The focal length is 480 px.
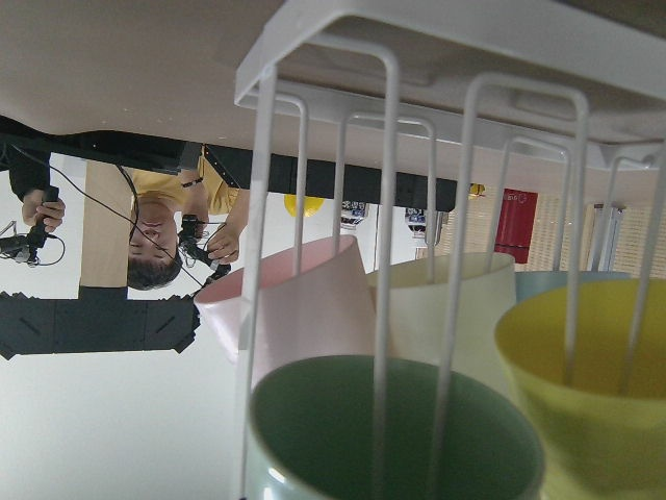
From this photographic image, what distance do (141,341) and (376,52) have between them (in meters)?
1.110

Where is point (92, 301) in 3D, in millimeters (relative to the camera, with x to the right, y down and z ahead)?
(-532, 107, 1067)

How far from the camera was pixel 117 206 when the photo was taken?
1.065 m

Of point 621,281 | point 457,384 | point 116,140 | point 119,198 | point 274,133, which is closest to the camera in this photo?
point 457,384

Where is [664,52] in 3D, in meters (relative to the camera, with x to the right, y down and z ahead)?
(0.086, -0.052, 0.125)

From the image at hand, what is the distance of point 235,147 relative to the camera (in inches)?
21.57

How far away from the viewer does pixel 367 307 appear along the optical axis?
20.6 centimetres

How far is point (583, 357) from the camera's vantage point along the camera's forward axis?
0.180m

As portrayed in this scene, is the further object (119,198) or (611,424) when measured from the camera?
(119,198)

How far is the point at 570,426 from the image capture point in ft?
0.440

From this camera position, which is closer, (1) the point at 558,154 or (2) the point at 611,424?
(2) the point at 611,424

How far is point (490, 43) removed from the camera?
0.347 ft

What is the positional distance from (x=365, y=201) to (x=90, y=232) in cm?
69.6

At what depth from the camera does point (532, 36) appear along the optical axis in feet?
0.359

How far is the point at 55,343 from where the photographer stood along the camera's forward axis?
104.3 cm

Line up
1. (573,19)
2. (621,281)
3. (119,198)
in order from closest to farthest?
1. (573,19)
2. (621,281)
3. (119,198)

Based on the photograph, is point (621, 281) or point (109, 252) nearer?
point (621, 281)

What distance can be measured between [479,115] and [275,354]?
0.491ft

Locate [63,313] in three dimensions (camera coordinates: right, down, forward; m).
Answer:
(-0.583, 0.130, 1.045)

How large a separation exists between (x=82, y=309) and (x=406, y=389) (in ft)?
3.508

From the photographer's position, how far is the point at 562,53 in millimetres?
113

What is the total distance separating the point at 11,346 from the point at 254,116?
96.9 cm

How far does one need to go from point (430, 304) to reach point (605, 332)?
6.7cm
